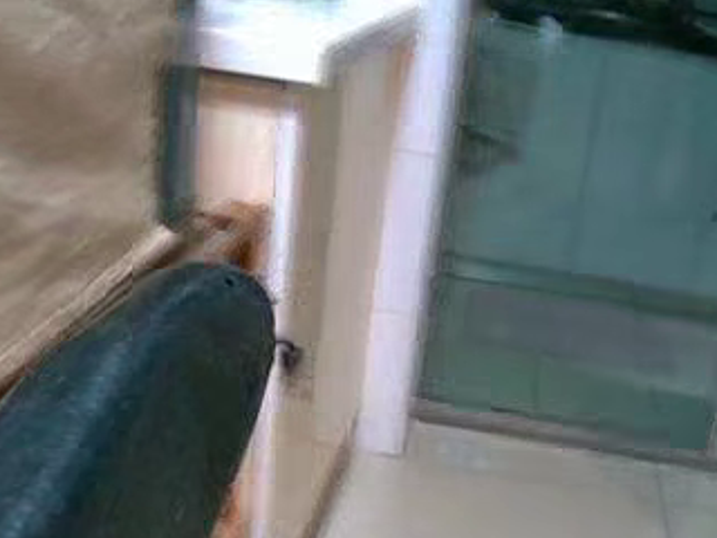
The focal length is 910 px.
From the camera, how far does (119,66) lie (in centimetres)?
57.4

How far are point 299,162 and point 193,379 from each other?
0.798 meters

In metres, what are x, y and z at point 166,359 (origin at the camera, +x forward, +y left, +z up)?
(0.082, 0.016, -0.008)

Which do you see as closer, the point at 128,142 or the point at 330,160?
the point at 128,142

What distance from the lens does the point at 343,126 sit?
0.990m

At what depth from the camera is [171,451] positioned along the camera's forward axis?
81mm

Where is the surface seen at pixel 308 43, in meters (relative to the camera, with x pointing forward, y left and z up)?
(0.825, 0.044, 0.203)

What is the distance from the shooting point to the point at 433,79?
123.2 centimetres

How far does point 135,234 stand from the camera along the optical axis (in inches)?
25.09

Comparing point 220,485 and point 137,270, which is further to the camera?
point 137,270

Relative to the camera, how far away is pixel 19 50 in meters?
0.477

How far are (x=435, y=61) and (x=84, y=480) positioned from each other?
120.0 centimetres

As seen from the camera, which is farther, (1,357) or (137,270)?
(137,270)

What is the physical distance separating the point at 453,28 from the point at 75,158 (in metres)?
0.764

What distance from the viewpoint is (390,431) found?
141.0 cm

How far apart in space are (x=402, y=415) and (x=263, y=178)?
63.1 centimetres

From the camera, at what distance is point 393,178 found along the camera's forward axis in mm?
1278

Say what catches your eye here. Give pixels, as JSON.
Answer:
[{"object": "glass door", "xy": [648, 144]}]
